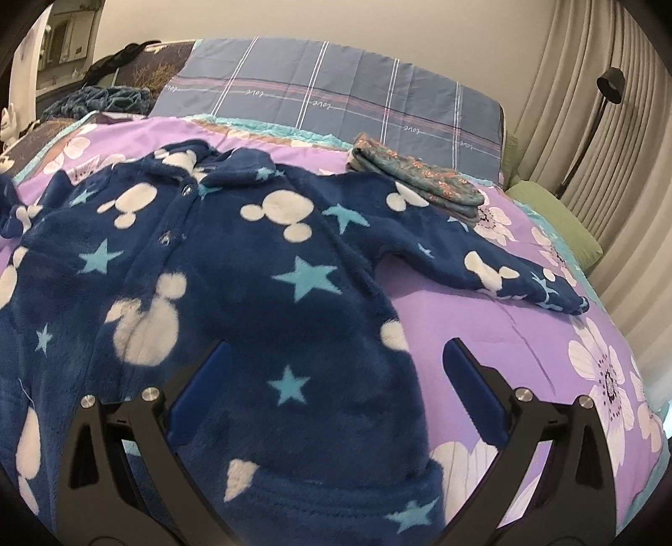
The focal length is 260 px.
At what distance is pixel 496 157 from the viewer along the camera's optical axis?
92.6 cm

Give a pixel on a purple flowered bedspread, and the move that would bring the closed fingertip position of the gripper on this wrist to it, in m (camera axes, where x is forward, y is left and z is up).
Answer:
(483,319), offset (0.093, -0.144, -0.016)

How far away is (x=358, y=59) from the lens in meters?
0.811

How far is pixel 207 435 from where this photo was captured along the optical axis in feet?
0.344

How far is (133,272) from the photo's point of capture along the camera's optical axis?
0.523ft

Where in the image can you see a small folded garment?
[420, 181]

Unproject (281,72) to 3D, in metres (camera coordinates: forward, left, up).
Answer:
(0.772, 0.213, 0.749)

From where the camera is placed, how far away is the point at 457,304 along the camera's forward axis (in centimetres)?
23.1

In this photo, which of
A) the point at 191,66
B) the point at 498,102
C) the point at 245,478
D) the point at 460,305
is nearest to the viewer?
the point at 245,478

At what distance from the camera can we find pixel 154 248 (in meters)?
0.187

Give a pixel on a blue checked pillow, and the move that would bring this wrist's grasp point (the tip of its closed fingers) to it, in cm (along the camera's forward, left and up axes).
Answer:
[336, 88], offset (68.9, 0.0, 71.8)

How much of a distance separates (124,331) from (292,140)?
756 mm

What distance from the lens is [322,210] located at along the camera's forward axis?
282 millimetres

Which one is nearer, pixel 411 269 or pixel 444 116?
pixel 411 269

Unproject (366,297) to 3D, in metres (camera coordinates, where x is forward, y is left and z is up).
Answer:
(0.209, -0.025, -0.025)

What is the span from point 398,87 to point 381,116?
0.178 meters

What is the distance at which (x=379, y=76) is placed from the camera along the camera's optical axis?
84.0cm

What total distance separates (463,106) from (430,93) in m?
0.171

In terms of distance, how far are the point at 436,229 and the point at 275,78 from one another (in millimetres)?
886

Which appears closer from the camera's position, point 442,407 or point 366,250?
point 442,407
